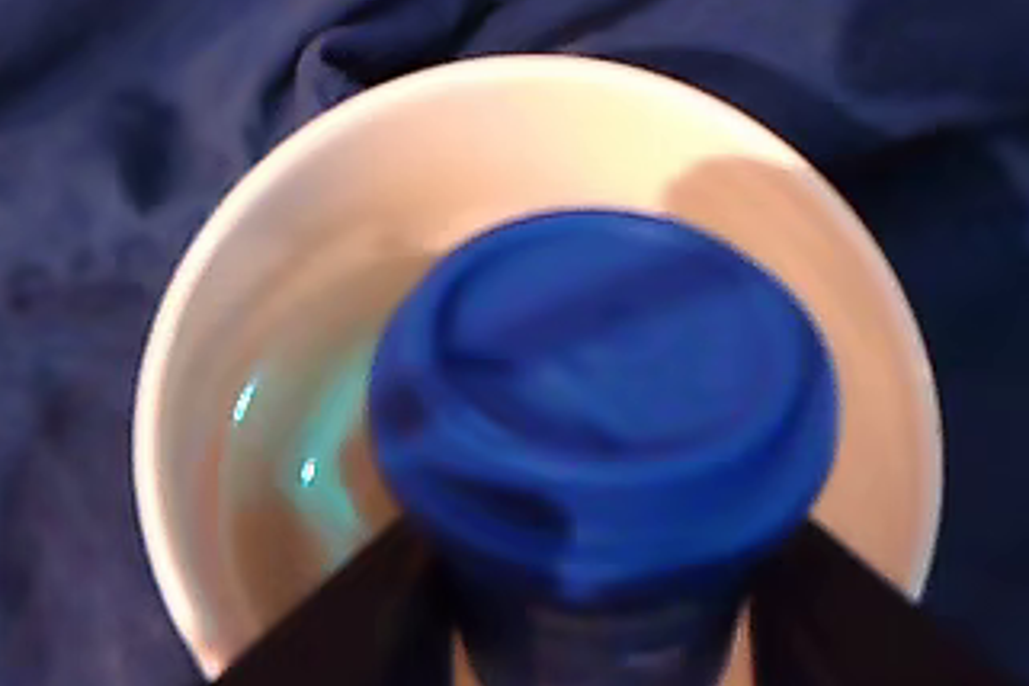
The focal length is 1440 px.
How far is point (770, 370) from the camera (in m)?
0.10
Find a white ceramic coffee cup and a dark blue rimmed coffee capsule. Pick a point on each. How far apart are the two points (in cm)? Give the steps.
White ceramic coffee cup: at (443, 155), depth ≈ 16.5 cm
Dark blue rimmed coffee capsule: at (601, 395), depth ≈ 9.8 cm
Difference in the image plane ≈ 2.4 cm
Depth difference = 16.5 − 9.8 = 6.7 cm
Straight-line distance = √(difference in the image plane² + depth difference²) = √(2.4² + 6.7²) = 7.1 cm
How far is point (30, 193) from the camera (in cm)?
19.1
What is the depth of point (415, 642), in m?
0.10
